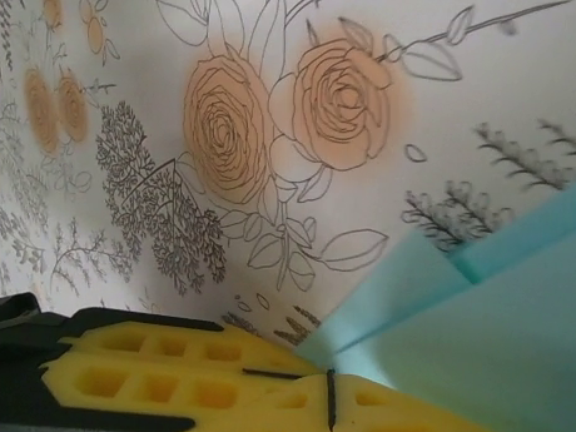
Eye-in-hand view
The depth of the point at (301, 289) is 12.1 cm.
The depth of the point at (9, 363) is 11.7 cm.
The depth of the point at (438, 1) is 7.7 cm.
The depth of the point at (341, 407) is 7.6 cm.
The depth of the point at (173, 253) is 16.9 cm.
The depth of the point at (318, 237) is 11.2 cm.
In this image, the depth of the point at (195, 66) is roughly 13.3 cm.
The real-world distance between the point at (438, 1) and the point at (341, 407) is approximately 6.7 cm.
